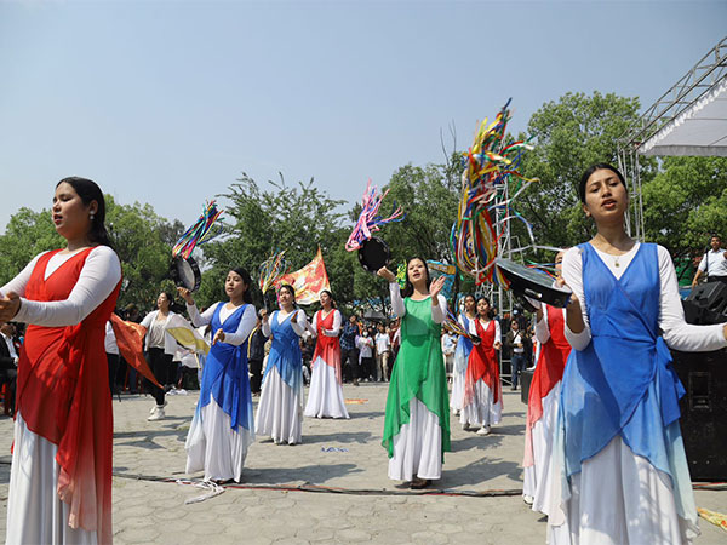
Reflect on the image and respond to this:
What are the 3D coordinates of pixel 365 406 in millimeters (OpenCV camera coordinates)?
(39, 2900, 12727)

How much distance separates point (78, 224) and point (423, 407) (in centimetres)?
377

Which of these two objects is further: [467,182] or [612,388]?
[467,182]

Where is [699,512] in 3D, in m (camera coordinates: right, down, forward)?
(2.60, 1.86, 4.54)

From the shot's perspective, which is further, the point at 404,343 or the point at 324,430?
the point at 324,430

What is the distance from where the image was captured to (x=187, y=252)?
18.7 feet

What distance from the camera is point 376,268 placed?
566 cm

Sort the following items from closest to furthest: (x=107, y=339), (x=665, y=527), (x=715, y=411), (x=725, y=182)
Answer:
(x=665, y=527) → (x=715, y=411) → (x=107, y=339) → (x=725, y=182)

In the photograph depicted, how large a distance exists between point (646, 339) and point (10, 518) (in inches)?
117

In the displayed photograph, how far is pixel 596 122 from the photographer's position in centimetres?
2880

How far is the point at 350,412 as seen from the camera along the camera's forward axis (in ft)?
38.6

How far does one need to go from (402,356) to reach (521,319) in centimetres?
1327

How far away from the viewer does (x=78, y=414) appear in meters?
2.71

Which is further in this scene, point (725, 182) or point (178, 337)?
point (725, 182)

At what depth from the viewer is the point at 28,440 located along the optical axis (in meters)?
2.67

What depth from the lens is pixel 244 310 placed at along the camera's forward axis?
5930mm

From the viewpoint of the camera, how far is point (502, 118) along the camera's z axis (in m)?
3.27

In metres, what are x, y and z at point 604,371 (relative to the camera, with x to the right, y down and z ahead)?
(1.09, 0.45, 2.65)

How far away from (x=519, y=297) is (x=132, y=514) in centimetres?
377

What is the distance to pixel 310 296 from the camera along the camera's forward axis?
65.3ft

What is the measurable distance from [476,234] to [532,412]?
242cm

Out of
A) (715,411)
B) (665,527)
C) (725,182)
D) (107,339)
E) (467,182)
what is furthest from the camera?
(725,182)

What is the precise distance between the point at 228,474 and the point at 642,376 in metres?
4.31
